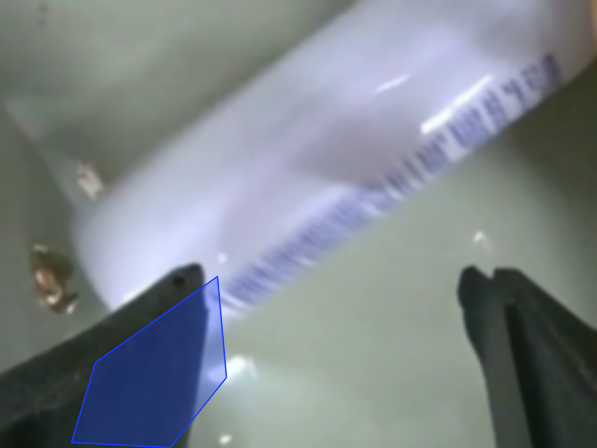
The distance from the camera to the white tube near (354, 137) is 162 mm.
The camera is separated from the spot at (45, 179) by 191 mm.
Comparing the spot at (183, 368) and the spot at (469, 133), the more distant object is the spot at (469, 133).
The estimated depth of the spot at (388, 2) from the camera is 161 mm.
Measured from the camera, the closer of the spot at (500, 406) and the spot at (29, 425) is the spot at (29, 425).
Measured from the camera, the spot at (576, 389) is 84 mm away.
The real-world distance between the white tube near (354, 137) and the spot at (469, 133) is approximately 25 mm.
